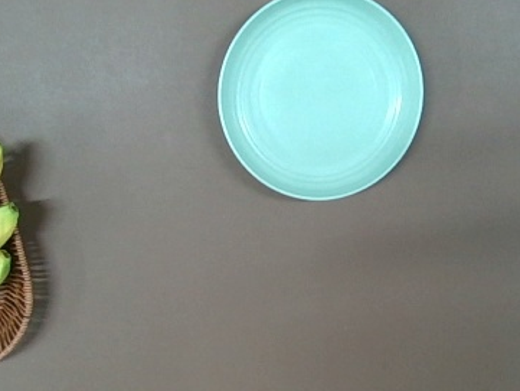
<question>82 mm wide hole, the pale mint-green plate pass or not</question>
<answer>No</answer>
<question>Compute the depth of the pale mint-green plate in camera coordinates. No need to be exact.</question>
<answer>553 mm</answer>
